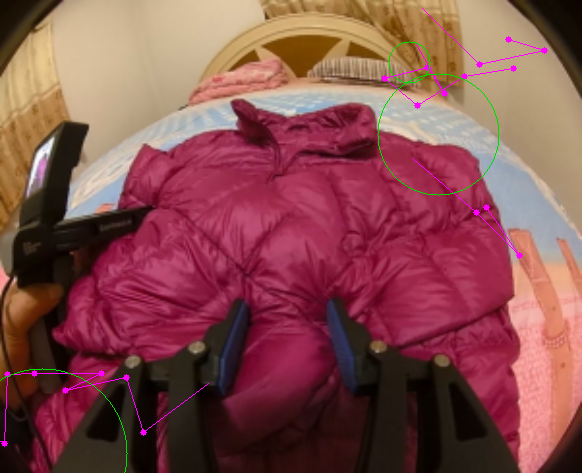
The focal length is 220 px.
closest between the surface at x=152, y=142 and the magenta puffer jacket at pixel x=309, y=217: the magenta puffer jacket at pixel x=309, y=217
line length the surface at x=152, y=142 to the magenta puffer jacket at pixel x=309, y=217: 63 cm
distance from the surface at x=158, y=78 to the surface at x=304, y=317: 236 cm
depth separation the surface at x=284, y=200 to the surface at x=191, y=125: 40 cm
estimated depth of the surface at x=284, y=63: 115 cm
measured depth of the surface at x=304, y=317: 11 cm
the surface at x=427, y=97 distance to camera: 73 cm
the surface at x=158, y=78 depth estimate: 136 cm
